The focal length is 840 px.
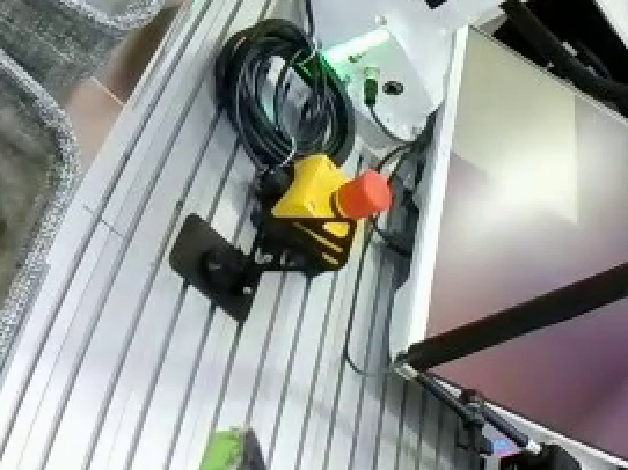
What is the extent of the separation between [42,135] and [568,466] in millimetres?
658

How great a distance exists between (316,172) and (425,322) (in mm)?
183

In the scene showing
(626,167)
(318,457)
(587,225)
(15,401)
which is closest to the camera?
(15,401)

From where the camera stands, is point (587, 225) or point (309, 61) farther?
point (587, 225)

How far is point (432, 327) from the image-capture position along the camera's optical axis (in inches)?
31.47

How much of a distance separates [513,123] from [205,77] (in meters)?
0.47

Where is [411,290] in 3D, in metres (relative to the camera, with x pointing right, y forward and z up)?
(0.094, 0.819, -0.055)

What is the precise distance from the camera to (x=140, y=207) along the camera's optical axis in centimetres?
65.0

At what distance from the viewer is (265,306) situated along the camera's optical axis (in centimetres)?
72.0

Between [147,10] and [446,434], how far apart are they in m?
0.61

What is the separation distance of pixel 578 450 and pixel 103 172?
557 millimetres

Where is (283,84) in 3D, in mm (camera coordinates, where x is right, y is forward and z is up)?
(-32, 823, 148)

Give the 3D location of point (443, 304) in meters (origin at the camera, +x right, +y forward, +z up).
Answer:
(0.128, 0.825, -0.069)

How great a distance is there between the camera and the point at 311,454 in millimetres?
687

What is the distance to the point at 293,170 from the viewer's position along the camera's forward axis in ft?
2.54

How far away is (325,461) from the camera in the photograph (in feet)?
2.28

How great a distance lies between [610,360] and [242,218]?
462 mm

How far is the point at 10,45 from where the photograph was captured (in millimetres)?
341

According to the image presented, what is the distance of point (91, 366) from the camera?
0.57 m

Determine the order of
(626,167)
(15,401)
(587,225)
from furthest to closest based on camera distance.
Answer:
(626,167) → (587,225) → (15,401)

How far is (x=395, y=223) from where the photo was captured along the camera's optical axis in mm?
913

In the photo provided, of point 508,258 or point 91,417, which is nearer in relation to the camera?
point 91,417

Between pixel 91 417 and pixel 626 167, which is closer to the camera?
pixel 91 417
